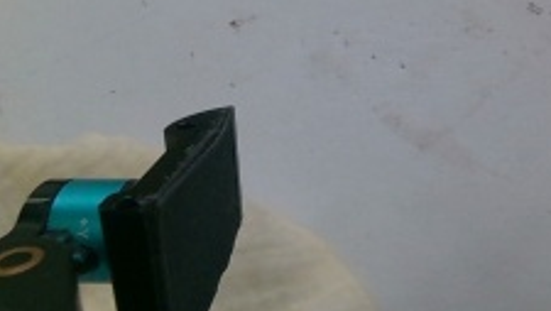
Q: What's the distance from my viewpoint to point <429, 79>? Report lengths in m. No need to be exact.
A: Looks like 0.22 m.
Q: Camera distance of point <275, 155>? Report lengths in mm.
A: Roughly 210 mm from the viewpoint.
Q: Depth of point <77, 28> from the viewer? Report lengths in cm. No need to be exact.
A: 29 cm from the camera.
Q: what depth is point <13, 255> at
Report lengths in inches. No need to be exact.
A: About 3 in.
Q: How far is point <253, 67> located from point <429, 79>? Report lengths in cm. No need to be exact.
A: Close to 8 cm.
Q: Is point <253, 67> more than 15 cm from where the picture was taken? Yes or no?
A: Yes.
